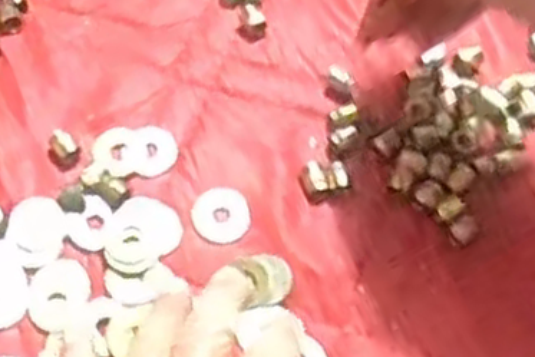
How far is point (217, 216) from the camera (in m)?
0.40
